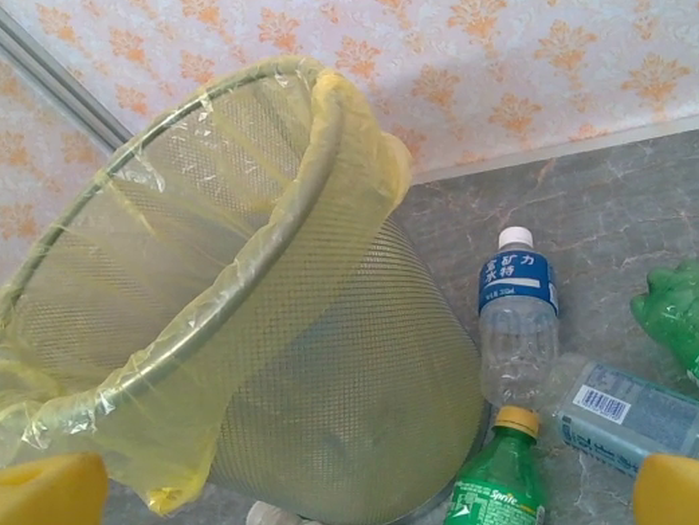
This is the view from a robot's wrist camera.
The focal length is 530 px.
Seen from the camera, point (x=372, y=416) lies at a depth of 30.7 cm.
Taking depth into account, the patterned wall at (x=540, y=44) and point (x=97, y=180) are 42.8 cm apart.
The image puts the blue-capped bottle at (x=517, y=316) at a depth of 40.2 cm.
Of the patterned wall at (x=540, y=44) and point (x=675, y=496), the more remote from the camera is the patterned wall at (x=540, y=44).
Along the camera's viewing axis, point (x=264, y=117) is 39.1 cm out.
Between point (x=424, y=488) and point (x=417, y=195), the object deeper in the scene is point (x=417, y=195).
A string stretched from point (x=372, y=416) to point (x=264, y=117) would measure 22.7 cm.
